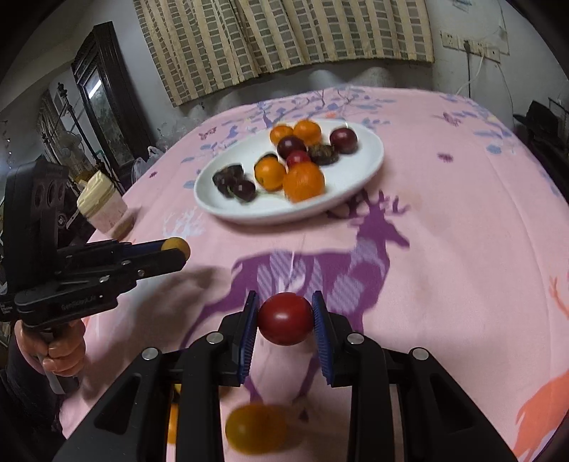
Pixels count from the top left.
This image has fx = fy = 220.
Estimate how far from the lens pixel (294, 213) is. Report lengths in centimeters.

19.1 centimeters

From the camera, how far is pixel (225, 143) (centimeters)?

44.4 centimeters

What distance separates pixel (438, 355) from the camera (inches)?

4.2 inches

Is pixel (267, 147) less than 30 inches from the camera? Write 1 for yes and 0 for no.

1

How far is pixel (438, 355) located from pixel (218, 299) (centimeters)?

18.7 centimeters

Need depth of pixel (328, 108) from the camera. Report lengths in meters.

0.423 meters

